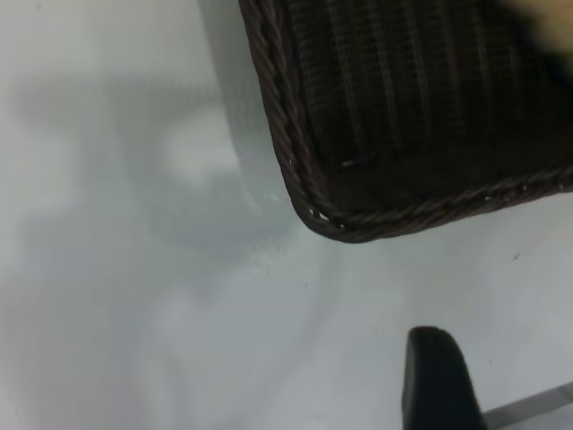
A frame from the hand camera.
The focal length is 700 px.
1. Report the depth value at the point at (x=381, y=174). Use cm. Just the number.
42.6
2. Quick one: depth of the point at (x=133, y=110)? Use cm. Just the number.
43.4
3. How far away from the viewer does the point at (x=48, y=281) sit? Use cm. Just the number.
43.5
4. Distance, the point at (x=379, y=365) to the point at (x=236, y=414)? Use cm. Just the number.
10.3
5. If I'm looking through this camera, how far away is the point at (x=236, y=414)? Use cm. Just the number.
46.7
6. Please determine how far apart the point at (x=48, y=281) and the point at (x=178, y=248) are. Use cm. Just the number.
8.0
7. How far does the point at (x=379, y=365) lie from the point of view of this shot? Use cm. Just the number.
48.3
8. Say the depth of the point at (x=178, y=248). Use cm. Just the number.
44.8
